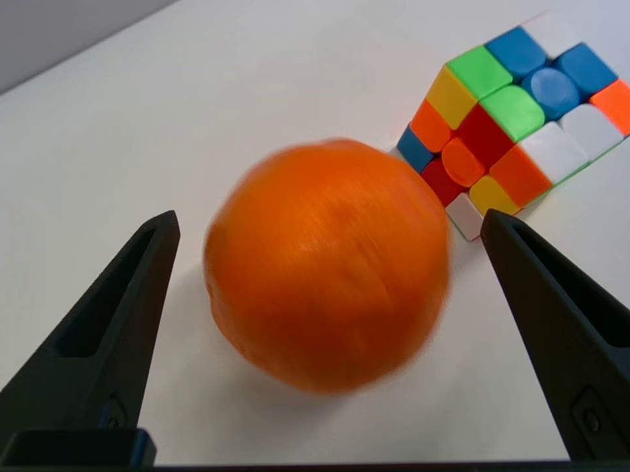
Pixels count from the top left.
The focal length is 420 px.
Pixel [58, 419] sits 6.2 centimetres from the camera.
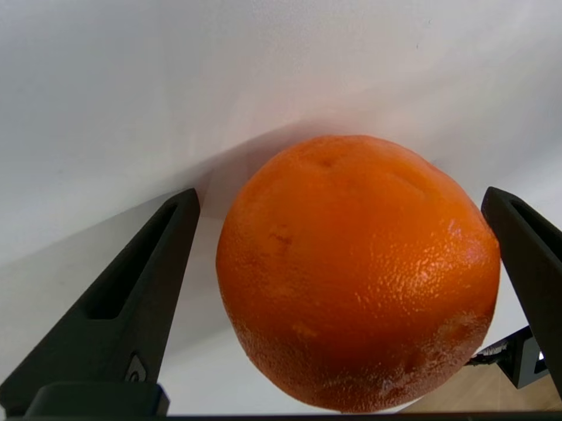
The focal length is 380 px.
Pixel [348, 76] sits 12.0 centimetres from the camera.
